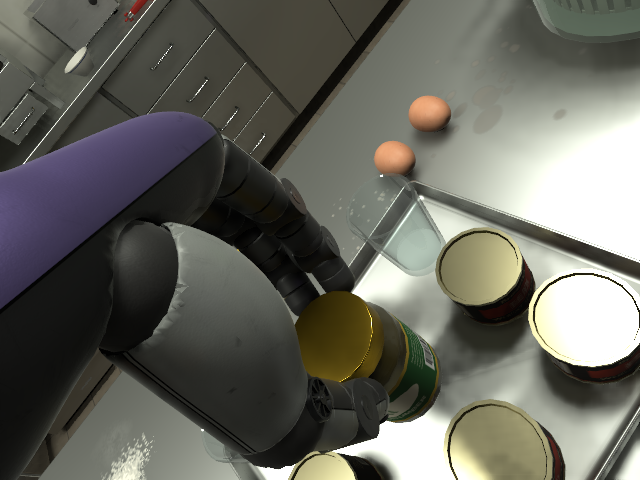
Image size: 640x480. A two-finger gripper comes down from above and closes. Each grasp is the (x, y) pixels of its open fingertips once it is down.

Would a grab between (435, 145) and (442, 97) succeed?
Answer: Yes

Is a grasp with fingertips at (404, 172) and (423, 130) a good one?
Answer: No

